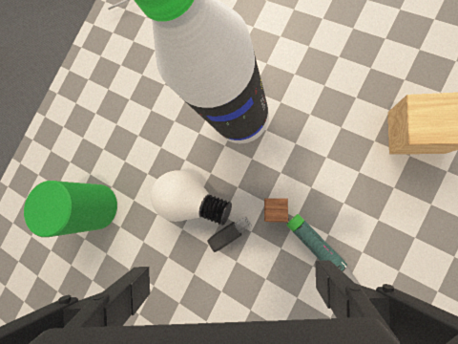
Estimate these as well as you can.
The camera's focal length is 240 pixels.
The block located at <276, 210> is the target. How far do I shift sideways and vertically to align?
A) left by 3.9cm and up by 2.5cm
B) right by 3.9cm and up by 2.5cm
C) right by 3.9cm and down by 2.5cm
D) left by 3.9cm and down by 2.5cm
B
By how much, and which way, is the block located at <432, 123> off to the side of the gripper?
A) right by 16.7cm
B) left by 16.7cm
A
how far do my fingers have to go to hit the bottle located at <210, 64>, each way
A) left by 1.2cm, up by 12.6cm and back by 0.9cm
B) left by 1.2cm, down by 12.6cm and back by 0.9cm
A
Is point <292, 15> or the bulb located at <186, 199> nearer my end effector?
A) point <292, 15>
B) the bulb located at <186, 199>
B
